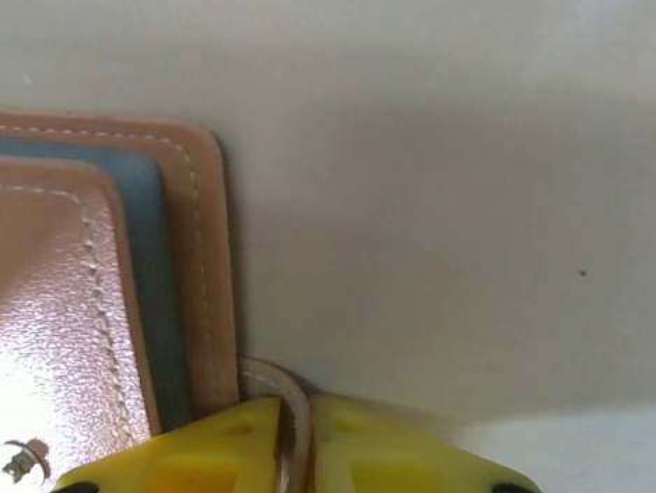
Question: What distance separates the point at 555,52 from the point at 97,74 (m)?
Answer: 0.059 meters

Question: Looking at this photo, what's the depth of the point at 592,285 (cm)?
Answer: 7.3 centimeters

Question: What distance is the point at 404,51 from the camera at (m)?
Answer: 0.065 meters

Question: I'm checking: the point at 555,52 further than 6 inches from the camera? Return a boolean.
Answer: False

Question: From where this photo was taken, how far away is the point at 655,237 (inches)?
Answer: 2.7 inches

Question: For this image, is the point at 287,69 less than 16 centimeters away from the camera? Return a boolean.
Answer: True

